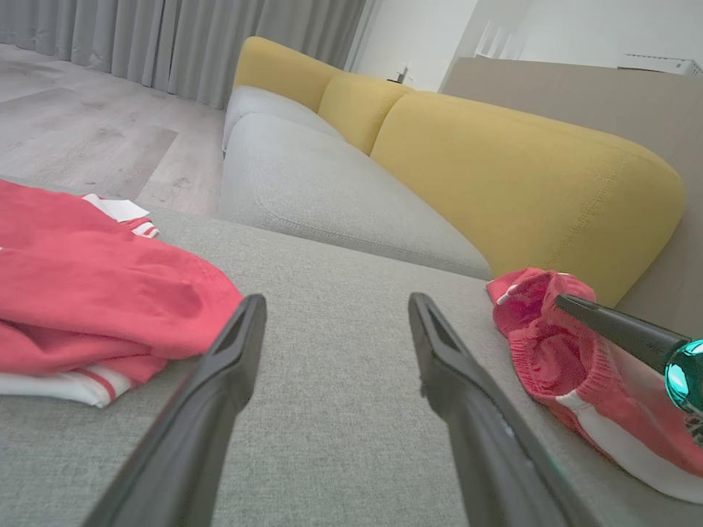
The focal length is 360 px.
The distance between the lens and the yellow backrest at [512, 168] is 89.1 centimetres.
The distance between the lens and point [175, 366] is 19.6 centimetres.
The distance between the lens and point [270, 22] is 313.1 centimetres.
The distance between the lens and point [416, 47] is 218.5 centimetres.
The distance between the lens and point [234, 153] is 106.0 centimetres.
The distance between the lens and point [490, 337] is 36.2 centimetres.
